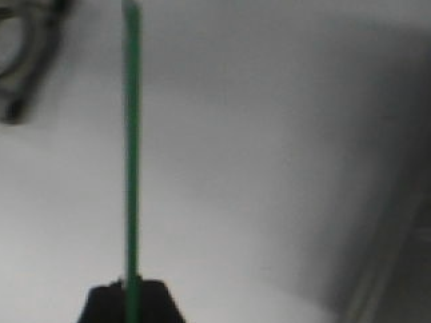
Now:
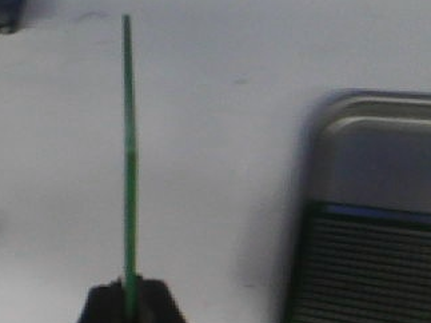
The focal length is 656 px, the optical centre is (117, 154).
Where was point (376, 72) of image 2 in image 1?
out of view
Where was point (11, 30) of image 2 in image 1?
out of view
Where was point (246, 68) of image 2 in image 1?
out of view
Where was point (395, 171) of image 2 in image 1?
out of view
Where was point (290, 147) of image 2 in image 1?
out of view
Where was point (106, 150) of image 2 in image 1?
out of view
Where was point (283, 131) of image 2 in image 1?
out of view
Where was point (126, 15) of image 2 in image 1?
out of view
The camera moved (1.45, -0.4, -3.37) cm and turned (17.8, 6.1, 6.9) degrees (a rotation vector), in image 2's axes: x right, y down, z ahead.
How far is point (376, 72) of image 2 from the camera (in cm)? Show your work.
Match in image 1: out of view, so can't triangulate
Depth by eye ≈ 24.6 cm
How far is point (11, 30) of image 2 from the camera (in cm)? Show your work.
Match in image 1: out of view, so can't triangulate
Depth by eye ≈ 31.4 cm
